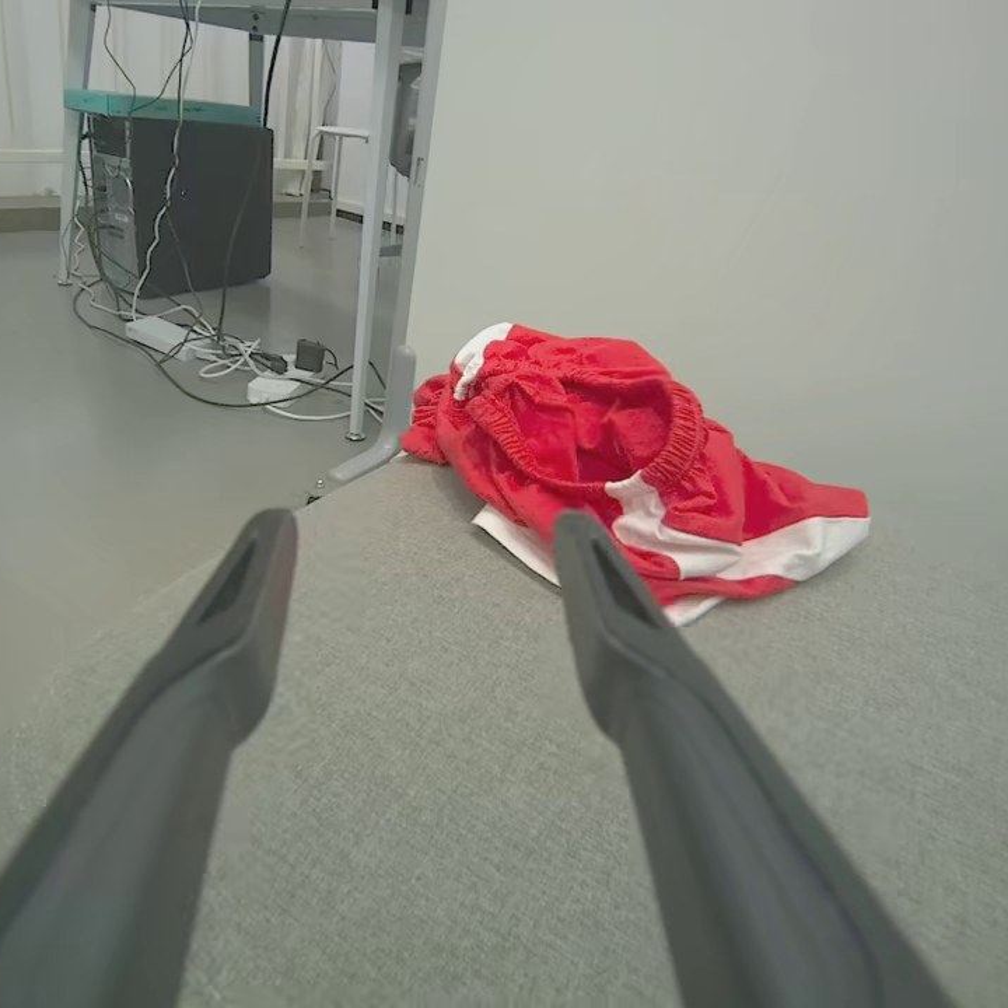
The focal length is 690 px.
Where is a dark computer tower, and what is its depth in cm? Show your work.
Pixel: (228, 149)
Endpoints: (94, 206), (270, 206)
Apparent span = 270 - 94 = 176 px
Physical span ~ 45.7 cm
Depth = focal length * physical span / apparent span = 690 * 45.7 / 176 = 179.2 cm
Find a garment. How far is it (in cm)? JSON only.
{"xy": [564, 424], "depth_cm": 37.7}
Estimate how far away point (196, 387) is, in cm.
143.7
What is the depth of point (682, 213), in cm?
77.0
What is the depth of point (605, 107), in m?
0.778
